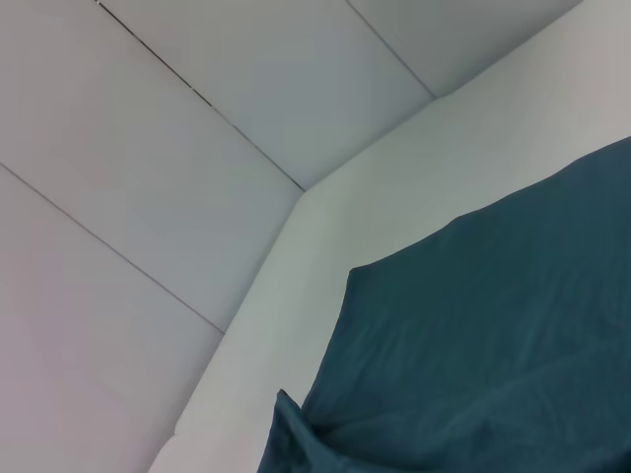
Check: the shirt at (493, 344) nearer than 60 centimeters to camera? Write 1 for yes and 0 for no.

1

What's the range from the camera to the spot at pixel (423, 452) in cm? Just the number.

46.0

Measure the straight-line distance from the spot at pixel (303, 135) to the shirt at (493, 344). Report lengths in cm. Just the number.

75.8

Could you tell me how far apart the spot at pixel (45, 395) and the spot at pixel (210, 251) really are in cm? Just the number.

36.2

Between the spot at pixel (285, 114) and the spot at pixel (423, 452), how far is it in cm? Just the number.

80.4

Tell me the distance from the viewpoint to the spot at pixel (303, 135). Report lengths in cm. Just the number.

116.1

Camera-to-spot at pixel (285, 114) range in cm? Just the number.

114.1

